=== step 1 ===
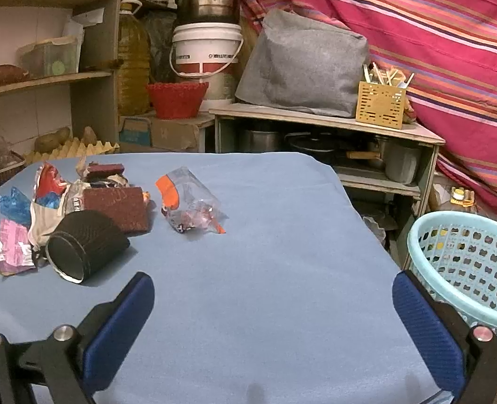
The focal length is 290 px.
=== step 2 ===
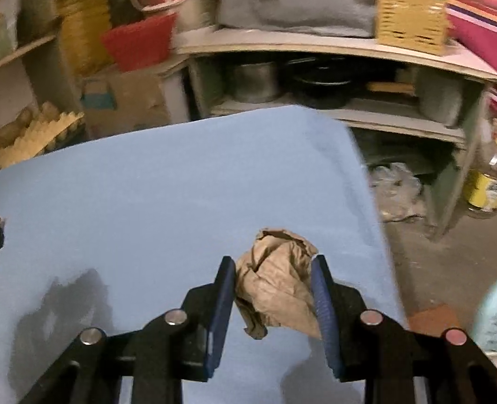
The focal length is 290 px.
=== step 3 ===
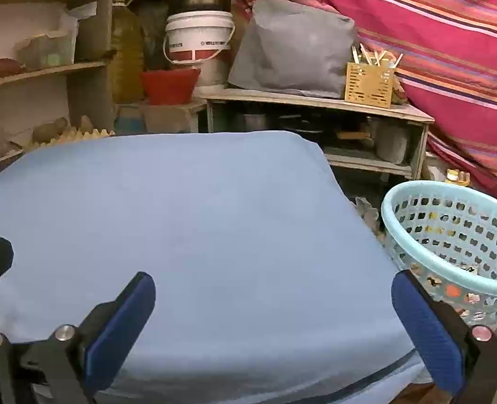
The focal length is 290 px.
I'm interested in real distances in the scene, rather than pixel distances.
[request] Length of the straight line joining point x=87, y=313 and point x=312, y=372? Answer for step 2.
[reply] 19 centimeters
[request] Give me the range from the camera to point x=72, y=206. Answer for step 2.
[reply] 33 centimeters
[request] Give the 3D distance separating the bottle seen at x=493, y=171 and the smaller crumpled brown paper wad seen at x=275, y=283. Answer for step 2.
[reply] 100 centimeters
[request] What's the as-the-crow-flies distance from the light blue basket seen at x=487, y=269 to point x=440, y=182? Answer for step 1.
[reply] 100 centimeters
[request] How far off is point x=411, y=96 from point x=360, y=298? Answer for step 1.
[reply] 108 centimeters
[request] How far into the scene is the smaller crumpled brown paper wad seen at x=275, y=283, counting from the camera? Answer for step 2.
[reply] 11 centimeters
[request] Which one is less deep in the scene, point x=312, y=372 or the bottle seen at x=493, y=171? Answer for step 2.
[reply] point x=312, y=372
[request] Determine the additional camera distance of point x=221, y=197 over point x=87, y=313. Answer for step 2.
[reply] 9 centimeters
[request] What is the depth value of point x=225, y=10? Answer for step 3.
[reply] 104 centimeters
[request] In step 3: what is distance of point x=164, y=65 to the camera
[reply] 118 centimeters
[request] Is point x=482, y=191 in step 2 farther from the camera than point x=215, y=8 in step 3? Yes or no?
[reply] no
